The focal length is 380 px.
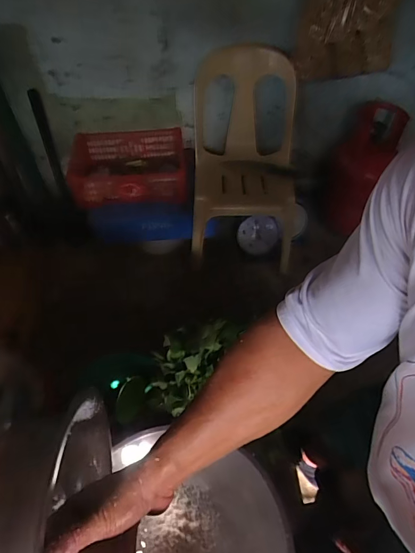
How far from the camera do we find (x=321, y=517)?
1077 millimetres

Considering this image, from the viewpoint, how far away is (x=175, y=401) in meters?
0.90

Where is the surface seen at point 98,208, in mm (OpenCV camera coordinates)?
(-427, -266, 1492)

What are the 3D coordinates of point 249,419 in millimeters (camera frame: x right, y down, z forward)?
(46, 155, 411)

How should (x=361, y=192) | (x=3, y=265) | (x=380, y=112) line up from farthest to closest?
(x=3, y=265) → (x=361, y=192) → (x=380, y=112)

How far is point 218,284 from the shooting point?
1.78m

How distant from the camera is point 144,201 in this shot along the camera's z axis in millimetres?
1505

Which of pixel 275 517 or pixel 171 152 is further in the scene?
pixel 171 152

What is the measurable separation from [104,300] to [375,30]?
1.50 metres

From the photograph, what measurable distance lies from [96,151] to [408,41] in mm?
1186

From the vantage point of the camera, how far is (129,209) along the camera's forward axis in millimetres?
1475

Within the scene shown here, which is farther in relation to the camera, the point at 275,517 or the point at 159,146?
the point at 159,146

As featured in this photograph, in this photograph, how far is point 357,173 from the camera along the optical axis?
148.2 cm

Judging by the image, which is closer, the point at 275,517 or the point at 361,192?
the point at 275,517

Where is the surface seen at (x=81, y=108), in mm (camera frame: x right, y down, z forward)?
(-484, -646, 1466)

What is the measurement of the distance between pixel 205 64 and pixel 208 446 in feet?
4.03

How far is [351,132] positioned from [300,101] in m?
0.26

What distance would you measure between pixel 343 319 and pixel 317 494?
102.4 cm

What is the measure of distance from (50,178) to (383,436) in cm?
169.3

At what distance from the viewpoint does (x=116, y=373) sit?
1.22 meters

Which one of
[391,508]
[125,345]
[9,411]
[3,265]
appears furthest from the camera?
[125,345]

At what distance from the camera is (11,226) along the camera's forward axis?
165.1 centimetres

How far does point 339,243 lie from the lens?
1.65 meters
